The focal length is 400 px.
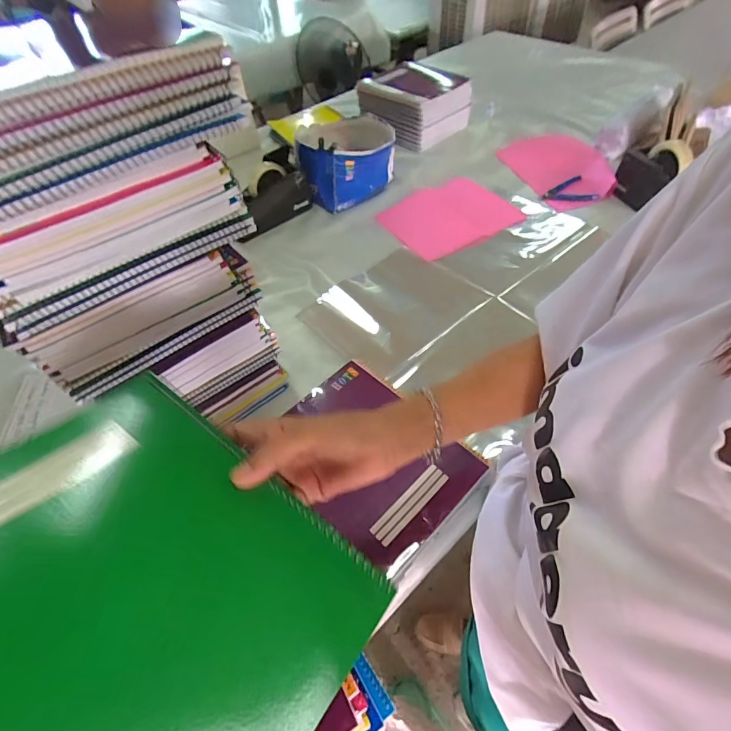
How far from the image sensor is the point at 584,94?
1122 millimetres

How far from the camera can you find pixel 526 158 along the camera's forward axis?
932 mm

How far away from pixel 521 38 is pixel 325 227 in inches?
44.63

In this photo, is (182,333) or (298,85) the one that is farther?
(298,85)

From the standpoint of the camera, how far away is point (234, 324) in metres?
0.531

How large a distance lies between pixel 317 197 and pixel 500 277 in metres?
0.445

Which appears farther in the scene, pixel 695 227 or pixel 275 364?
pixel 275 364

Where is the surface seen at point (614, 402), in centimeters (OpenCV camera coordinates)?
(15.3, 2.3, 24.8)

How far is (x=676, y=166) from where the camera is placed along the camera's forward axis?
0.772m

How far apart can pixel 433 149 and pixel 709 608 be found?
108.1 centimetres

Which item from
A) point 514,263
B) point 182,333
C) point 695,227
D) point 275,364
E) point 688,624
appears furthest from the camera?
point 514,263

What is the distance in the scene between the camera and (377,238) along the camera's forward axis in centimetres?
87.1

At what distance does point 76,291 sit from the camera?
373mm

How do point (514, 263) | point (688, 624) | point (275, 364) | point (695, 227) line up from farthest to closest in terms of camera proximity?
point (514, 263) > point (275, 364) > point (695, 227) > point (688, 624)

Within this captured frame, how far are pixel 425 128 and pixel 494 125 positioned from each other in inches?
10.19

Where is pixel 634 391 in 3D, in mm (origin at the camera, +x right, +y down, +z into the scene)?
(156, 15, 235)

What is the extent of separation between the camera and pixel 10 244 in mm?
304

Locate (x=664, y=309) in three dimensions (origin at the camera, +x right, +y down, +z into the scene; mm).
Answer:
(170, -32, 230)

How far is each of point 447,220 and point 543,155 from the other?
0.888ft

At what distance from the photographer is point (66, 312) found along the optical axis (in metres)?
0.377

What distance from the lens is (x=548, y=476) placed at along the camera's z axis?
0.295 m

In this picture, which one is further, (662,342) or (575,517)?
(575,517)

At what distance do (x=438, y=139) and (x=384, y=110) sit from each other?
0.500 feet
